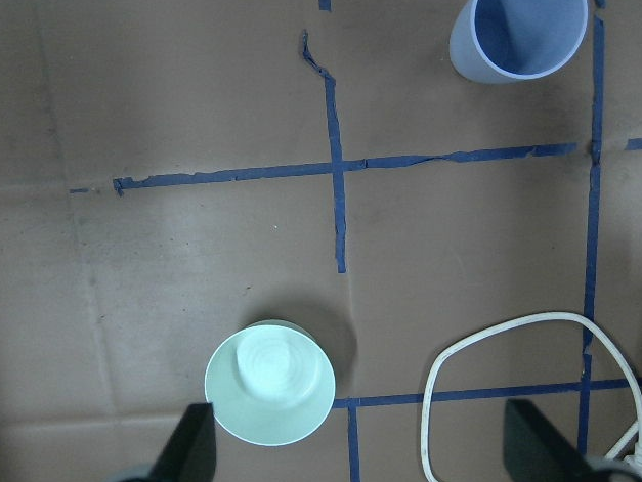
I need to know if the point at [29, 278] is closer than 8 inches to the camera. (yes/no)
no
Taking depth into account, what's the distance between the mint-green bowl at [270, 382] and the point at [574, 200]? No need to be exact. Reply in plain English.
Around 13 inches.
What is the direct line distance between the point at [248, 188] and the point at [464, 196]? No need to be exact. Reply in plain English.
Straight line: 8 inches.
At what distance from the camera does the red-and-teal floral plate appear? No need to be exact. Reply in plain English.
This image doesn't seem to have a red-and-teal floral plate in it.
